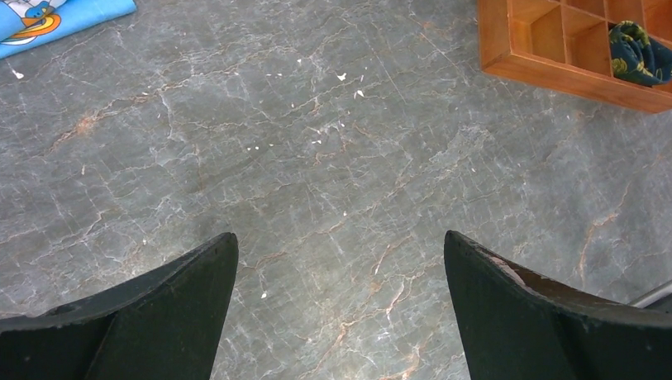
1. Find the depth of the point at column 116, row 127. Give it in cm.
29.4 cm
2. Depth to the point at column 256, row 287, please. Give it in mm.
311 mm
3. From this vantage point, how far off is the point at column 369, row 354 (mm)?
336 mm
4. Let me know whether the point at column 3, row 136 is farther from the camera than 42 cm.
no
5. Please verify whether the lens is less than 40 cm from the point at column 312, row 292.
yes
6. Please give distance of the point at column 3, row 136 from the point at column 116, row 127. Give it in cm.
7.3 cm
